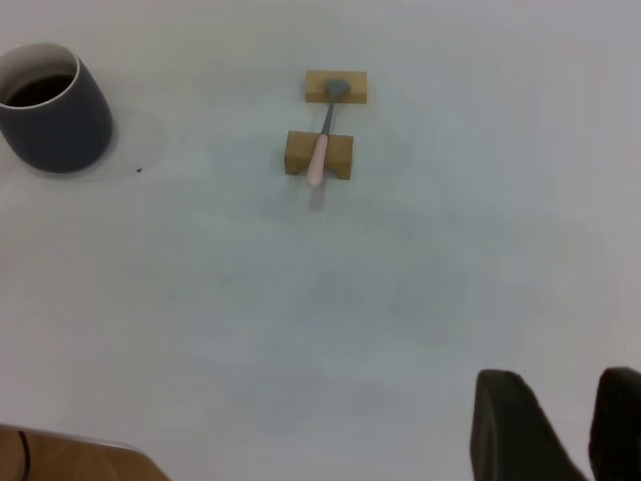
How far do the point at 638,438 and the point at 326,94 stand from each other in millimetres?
522

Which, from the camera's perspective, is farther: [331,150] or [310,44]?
[310,44]

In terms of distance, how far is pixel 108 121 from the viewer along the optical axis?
1.872ft

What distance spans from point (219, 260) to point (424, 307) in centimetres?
17.6

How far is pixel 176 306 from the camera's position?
49.8cm

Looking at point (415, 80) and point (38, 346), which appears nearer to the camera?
point (38, 346)

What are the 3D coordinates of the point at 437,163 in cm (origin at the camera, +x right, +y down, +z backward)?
(11.4, -7.7, -57.2)

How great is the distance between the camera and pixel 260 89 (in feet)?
2.016

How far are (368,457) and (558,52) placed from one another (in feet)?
1.519

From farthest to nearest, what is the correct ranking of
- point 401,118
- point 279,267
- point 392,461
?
1. point 401,118
2. point 279,267
3. point 392,461

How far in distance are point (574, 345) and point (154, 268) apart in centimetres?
34.7

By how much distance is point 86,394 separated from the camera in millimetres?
462

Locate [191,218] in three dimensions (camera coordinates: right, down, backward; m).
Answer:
(-0.109, -0.024, -0.540)

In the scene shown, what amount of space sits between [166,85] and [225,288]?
0.236 m

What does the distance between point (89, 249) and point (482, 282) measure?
33.4cm

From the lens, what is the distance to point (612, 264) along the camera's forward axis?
52.2 centimetres

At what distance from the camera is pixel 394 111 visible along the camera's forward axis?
603mm

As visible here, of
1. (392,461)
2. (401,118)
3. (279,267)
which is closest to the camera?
(392,461)

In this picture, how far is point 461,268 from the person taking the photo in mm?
519

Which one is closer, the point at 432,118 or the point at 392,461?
the point at 392,461

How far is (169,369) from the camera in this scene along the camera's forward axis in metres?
0.473

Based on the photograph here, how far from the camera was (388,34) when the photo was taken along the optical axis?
655 millimetres

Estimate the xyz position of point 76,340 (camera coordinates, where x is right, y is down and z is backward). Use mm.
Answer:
(-188, 74, -483)
